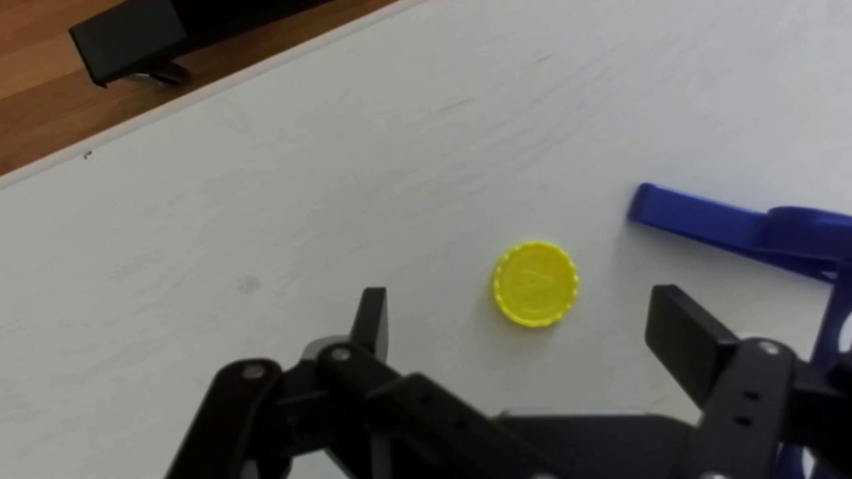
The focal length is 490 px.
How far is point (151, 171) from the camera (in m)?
0.170
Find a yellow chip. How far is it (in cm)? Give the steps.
Position in the image: (536, 280)
Opposite edges: (505, 314), (566, 253)
Apparent size = √((566 - 505)² + (314 - 253)²) = 86 px
True size ≈ 3.2 cm
Distance from the camera = focal length × true size / apparent size = 490 × 3.2 / 86 = 18.2 cm
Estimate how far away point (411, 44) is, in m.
0.176
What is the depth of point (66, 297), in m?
0.169
